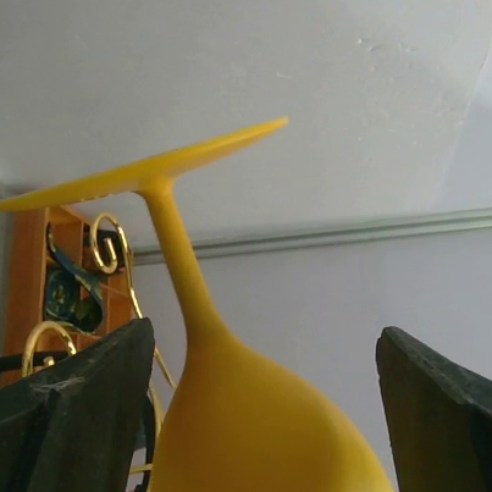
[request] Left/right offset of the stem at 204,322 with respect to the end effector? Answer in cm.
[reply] left 1.8 cm
